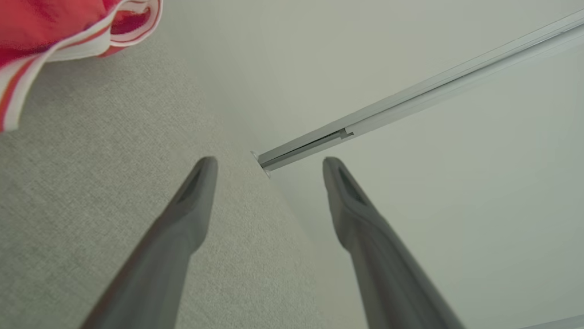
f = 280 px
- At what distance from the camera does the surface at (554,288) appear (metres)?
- Maybe 0.998 metres.
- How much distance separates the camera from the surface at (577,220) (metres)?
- Roughly 0.846 metres from the viewpoint.
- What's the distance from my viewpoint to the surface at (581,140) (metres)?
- 0.717 metres, roughly.
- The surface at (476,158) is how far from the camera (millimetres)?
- It's 761 millimetres away.
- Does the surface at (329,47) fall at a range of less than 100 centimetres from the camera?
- yes
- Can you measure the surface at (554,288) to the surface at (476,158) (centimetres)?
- About 66.4 centimetres apart.
